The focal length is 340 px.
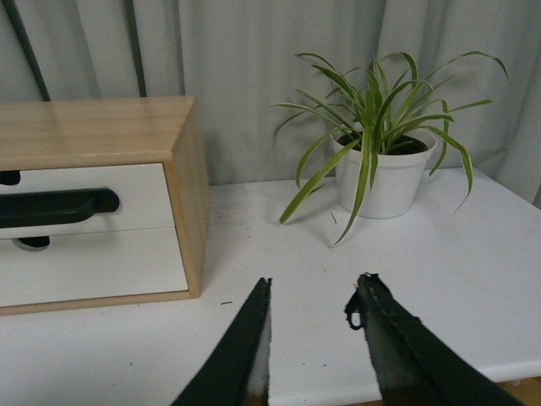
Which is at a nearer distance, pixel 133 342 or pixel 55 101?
pixel 133 342

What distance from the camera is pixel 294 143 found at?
74.0 cm

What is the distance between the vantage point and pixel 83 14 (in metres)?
0.555

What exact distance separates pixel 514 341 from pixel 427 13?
565 millimetres

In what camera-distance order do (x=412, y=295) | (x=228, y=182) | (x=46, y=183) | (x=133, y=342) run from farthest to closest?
(x=228, y=182) → (x=412, y=295) → (x=133, y=342) → (x=46, y=183)

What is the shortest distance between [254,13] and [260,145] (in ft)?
0.834

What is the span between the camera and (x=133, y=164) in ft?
1.192

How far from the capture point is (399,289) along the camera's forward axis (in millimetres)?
486

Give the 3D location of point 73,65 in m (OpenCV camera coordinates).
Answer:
(-0.360, -0.259, 0.610)

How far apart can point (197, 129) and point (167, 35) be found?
184 mm

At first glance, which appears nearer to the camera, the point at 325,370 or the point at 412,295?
the point at 325,370

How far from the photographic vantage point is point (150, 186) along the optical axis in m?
0.376

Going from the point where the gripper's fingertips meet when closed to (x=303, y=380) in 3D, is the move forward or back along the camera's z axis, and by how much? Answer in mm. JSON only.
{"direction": "forward", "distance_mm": 269}

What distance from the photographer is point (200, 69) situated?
62.7cm

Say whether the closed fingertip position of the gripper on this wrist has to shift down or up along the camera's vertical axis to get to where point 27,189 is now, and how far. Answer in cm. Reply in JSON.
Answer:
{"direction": "up", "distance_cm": 4.1}

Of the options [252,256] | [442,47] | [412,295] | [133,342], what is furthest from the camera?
[442,47]

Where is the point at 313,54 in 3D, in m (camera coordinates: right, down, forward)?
(0.080, -0.288, 0.633)

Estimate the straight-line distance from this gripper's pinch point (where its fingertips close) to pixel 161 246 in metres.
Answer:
0.353

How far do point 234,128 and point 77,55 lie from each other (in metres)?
0.313

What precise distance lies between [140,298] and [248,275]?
0.519ft

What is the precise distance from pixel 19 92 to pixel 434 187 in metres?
0.857

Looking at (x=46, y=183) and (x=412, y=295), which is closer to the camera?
(x=46, y=183)

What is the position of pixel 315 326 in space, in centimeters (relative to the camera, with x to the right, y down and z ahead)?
(5.8, 15.4, 43.2)

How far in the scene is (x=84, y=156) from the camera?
0.354 meters

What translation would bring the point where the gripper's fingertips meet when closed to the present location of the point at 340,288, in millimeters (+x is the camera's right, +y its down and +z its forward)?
(94, 97, 391)

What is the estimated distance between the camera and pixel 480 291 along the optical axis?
18.83 inches

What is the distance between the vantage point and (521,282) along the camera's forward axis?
0.491 meters
